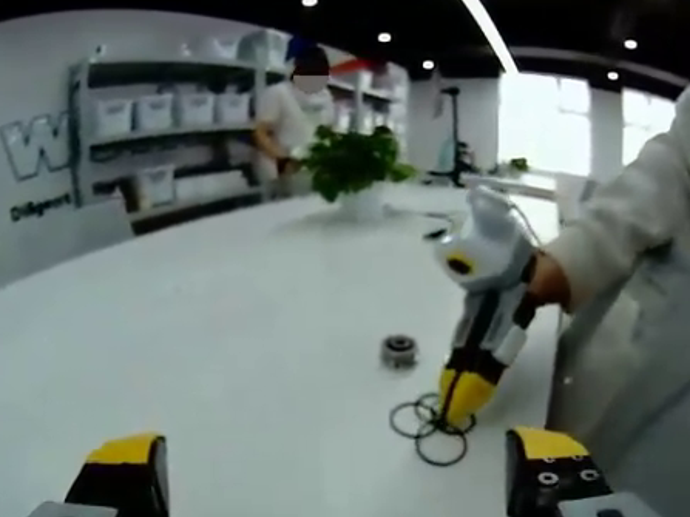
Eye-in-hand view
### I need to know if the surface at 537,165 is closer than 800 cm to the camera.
yes

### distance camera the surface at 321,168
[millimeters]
964

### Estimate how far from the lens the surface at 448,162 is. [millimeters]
2210

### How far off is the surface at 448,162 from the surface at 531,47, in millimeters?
3167

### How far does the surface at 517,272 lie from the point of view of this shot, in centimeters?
25.9

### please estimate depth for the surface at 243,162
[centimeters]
305.9

